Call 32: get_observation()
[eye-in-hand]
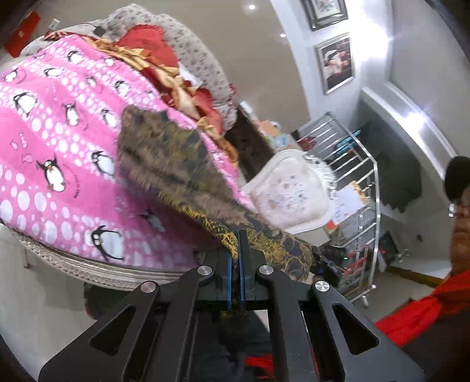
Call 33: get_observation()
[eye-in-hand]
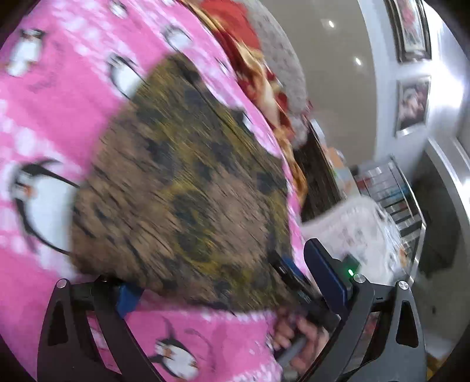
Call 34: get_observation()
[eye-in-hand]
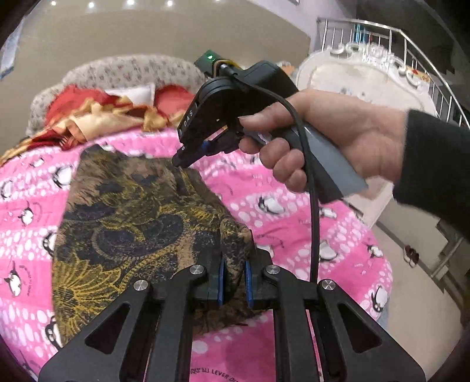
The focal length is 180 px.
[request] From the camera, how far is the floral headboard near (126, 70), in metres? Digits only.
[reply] 0.675
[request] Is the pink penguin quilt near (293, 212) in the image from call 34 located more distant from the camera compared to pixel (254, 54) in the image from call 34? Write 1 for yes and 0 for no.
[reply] 0
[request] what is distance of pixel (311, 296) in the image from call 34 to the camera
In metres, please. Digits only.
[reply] 0.063
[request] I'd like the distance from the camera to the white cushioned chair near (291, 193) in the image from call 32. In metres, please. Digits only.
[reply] 0.977
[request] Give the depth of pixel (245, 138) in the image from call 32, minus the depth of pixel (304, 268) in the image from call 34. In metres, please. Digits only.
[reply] 1.405
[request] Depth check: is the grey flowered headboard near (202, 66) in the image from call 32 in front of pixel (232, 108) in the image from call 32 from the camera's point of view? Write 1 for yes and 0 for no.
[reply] 1
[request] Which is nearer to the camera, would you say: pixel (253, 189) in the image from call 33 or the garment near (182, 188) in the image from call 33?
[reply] garment near (182, 188) in the image from call 33
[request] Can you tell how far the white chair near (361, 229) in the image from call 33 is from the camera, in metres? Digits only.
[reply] 0.668
